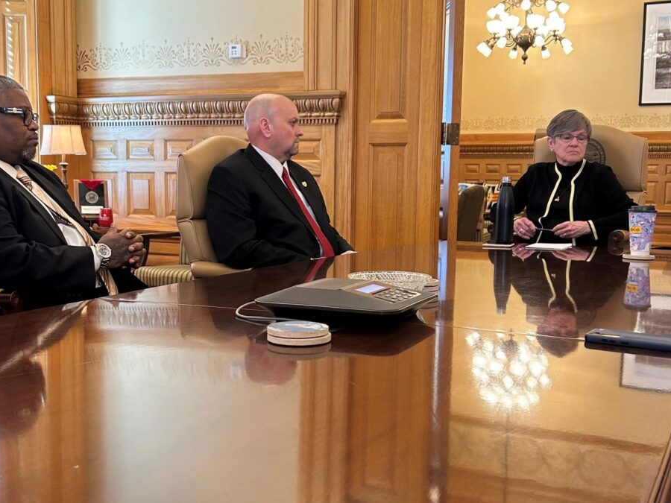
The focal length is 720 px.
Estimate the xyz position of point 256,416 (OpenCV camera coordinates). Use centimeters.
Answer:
(-7, 14, 61)

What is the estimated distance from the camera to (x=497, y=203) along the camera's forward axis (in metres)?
2.56

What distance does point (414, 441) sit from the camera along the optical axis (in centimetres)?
55

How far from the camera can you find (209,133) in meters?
4.74

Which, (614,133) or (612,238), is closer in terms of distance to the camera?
(612,238)

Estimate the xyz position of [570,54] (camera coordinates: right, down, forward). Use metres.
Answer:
(2.68, -2.24, 8.16)

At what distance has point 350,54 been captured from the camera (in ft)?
14.0

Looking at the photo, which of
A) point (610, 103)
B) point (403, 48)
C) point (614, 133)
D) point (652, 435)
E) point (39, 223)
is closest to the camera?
point (652, 435)

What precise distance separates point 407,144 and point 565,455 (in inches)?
148

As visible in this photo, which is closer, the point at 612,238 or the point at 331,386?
the point at 331,386

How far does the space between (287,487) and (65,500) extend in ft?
0.44

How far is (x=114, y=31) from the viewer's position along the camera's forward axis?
16.0 ft

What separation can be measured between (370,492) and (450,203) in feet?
12.2

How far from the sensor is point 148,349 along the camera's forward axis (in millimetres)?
856

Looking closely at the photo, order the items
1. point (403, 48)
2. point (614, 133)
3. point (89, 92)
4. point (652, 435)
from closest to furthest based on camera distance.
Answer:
point (652, 435) → point (614, 133) → point (403, 48) → point (89, 92)

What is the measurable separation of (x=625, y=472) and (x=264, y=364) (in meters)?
0.41

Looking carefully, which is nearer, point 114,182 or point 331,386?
point 331,386

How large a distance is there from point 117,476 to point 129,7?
16.0 feet

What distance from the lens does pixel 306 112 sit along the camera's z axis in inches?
173

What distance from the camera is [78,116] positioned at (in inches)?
197

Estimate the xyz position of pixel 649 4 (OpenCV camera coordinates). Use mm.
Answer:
(3408, -2683, 7777)

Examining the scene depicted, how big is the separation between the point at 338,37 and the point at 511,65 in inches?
184

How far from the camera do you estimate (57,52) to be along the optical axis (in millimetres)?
4929
